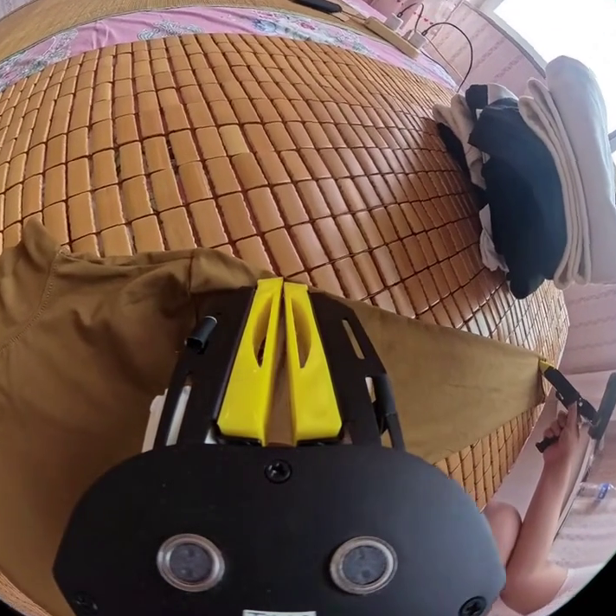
1. is the camera less than 0.2 m away from the surface at (402,309)
Yes or no?
No.
2. Which one's further back, the surface at (213,89) or the surface at (458,252)?
The surface at (458,252).
3. At what distance from the camera does the surface at (135,222) appear?
Around 0.16 m.
4. Let me know the depth of the surface at (283,93).
Around 0.23 m.
5. Measure the surface at (356,183) to the surface at (213,89), straight line.
Around 0.21 m.
